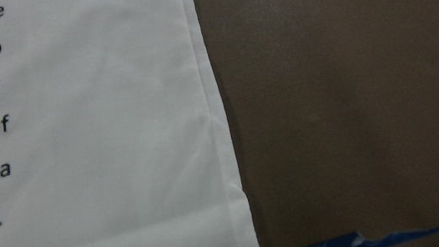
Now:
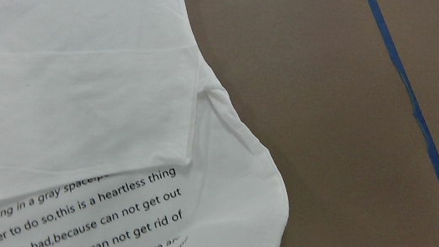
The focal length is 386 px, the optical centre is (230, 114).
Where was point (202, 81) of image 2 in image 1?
out of view
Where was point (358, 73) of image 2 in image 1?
out of view
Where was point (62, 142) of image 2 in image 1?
out of view
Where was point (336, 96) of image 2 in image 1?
out of view
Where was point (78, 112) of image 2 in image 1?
out of view
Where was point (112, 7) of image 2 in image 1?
out of view
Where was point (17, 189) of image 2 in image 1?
out of view
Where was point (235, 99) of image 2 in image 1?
out of view
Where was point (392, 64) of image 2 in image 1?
out of view
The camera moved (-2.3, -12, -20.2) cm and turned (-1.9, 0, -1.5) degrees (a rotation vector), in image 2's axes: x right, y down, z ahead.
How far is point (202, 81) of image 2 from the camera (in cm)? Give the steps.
In image 1: out of view, so can't triangulate
Depth ≈ 42.7 cm
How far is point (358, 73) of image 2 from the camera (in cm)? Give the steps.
In image 1: out of view, so can't triangulate
Depth ≈ 42.4 cm
